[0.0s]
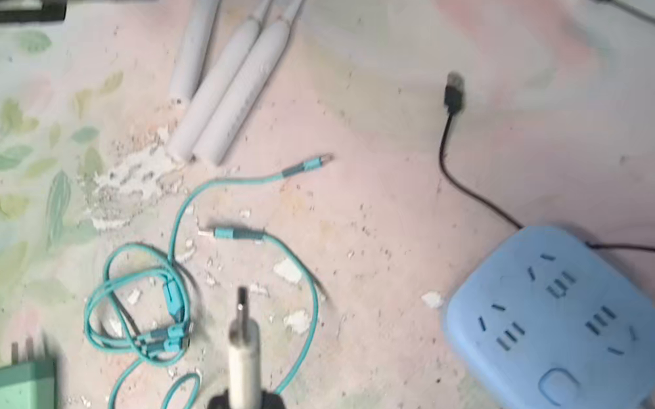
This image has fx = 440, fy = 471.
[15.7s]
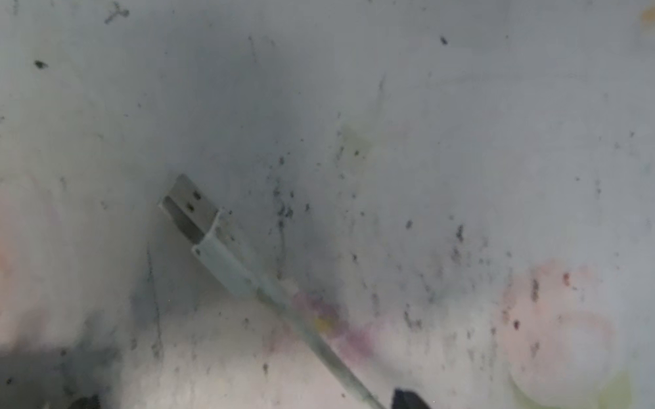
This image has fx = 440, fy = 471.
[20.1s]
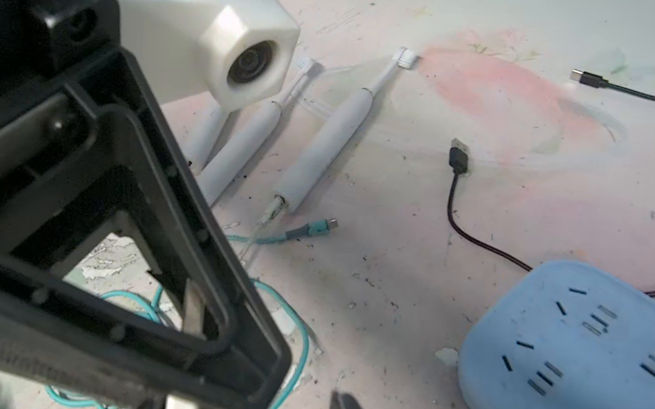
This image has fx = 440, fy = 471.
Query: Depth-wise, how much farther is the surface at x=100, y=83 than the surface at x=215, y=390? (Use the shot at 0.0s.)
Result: 7.1 centimeters.
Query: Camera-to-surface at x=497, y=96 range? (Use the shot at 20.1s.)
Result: 42.0 centimeters.
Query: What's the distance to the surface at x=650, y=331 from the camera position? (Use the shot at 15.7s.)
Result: 15.2 centimeters.
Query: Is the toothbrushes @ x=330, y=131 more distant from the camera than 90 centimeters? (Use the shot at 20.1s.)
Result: Nope.
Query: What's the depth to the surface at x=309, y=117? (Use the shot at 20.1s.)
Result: 42.9 centimeters.
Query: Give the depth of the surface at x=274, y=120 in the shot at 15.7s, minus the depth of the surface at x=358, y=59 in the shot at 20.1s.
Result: -37.3 centimeters.
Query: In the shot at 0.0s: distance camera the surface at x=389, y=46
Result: 38.8 centimeters.
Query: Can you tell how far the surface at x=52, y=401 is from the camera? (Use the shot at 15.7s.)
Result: 10.5 centimeters.
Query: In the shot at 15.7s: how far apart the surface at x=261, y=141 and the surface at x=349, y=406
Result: 7.1 centimeters.
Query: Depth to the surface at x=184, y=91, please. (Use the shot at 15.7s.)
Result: 10.0 centimeters.
